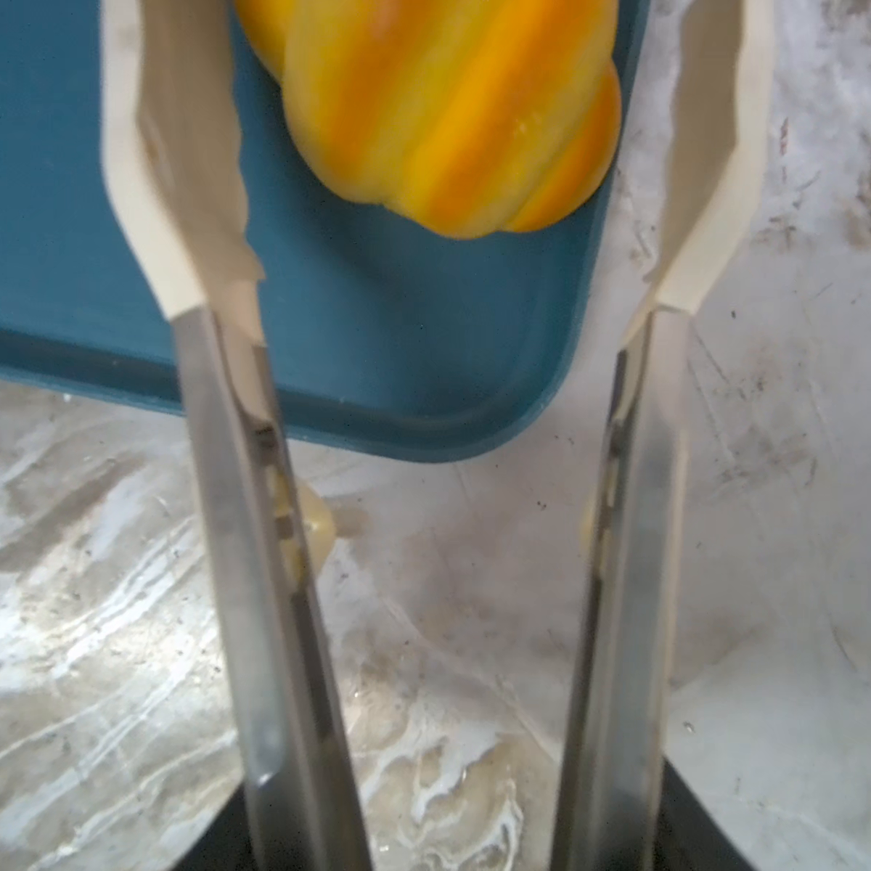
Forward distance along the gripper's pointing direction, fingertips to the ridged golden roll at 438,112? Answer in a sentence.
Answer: That'd be 0.043 m.
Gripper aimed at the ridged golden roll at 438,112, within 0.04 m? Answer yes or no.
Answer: No.
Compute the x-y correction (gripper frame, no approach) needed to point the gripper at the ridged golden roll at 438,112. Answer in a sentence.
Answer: You'd move 0.003 m left and 0.096 m up.
